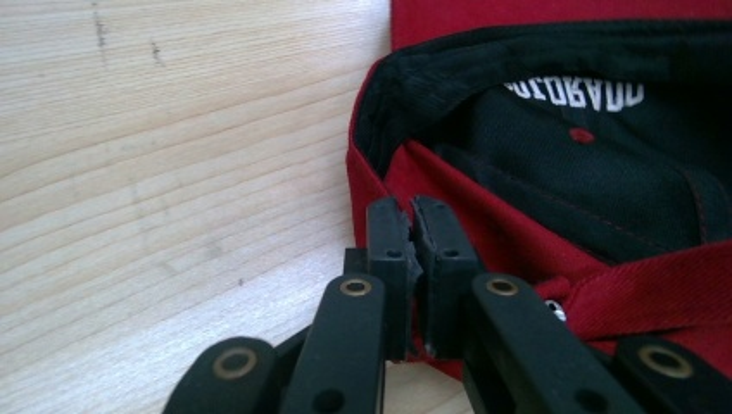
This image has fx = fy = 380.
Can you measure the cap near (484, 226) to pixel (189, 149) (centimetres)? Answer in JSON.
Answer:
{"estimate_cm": 11.7}
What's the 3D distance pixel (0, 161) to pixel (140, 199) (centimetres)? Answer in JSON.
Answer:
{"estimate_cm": 5.3}
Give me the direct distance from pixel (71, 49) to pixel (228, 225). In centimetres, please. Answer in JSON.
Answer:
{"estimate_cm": 11.2}
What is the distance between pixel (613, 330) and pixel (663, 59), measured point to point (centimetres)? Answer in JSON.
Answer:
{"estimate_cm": 15.1}
